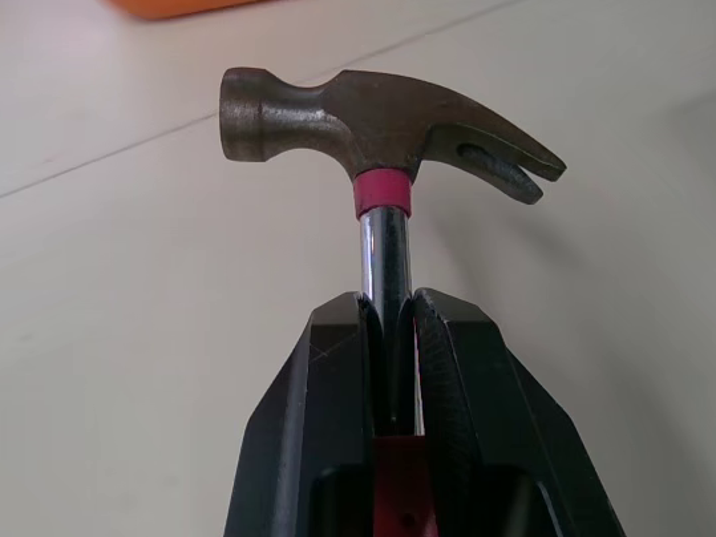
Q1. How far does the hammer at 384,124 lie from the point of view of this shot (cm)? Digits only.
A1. 11

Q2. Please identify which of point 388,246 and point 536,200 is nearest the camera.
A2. point 388,246

